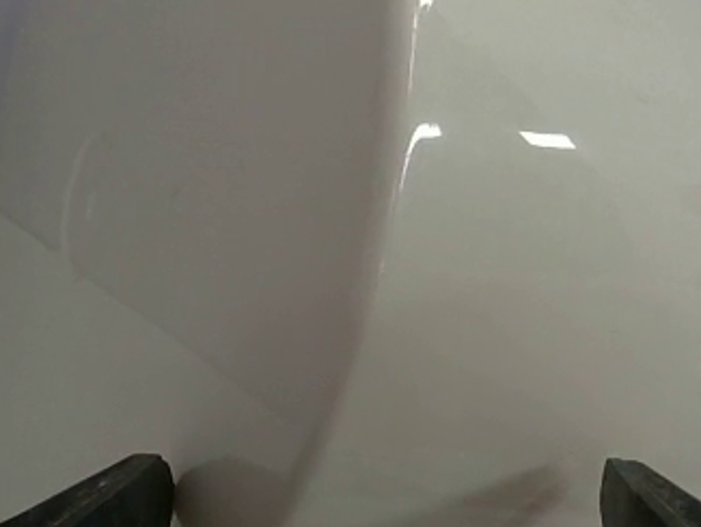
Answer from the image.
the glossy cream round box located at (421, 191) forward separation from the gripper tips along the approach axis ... 17 mm
